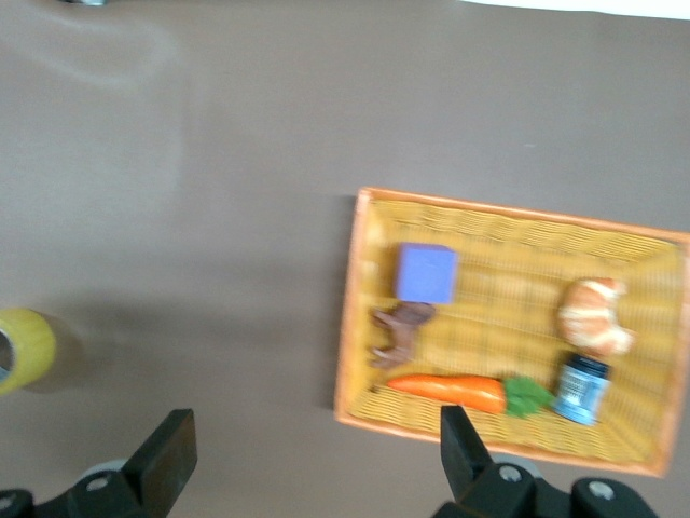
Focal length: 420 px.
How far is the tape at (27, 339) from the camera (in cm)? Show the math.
Physical size ≈ 9.7 cm
Opposite edges: (28, 310), (28, 383)
Size in pixels = 383 - 310 = 73 px
Distance from the camera = focal length · physical size / size in pixels = 420 · 9.7 / 73 = 55.8 cm
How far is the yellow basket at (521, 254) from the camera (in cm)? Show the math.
Physical size ≈ 28.5 cm
Opposite edges: (499, 451), (533, 210)
Size in pixels = √((533 - 499)² + (451 - 210)²) = 243 px
Distance from the camera = focal length · physical size / size in pixels = 420 · 28.5 / 243 = 49.3 cm
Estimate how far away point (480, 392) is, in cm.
51.7
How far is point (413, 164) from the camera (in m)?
0.542
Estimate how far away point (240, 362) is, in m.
0.557
